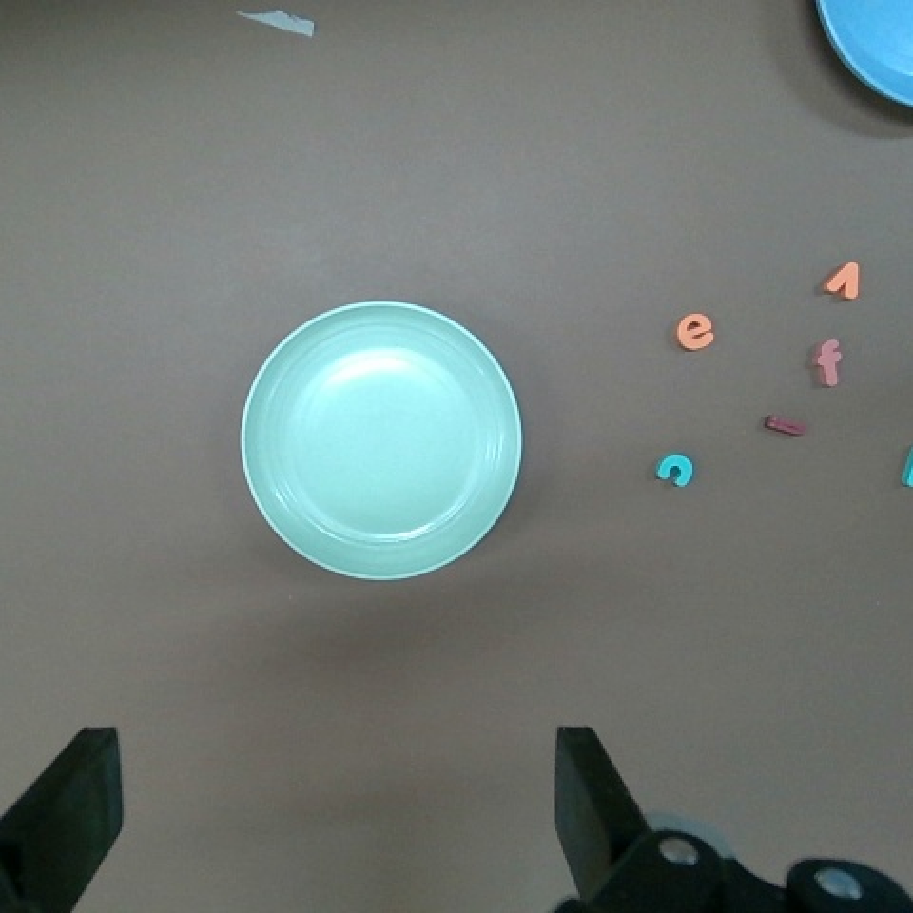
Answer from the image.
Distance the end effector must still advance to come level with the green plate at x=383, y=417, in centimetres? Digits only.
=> 37.8
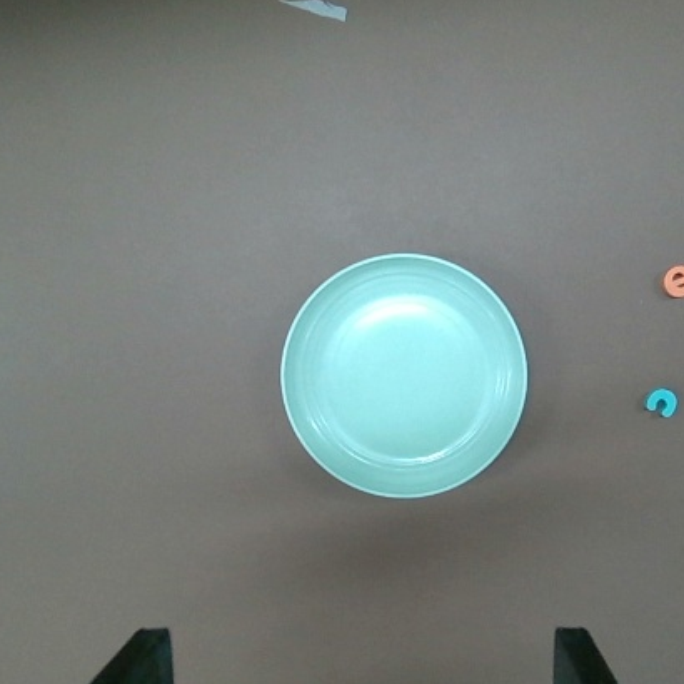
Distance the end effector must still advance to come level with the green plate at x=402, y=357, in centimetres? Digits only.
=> 37.8
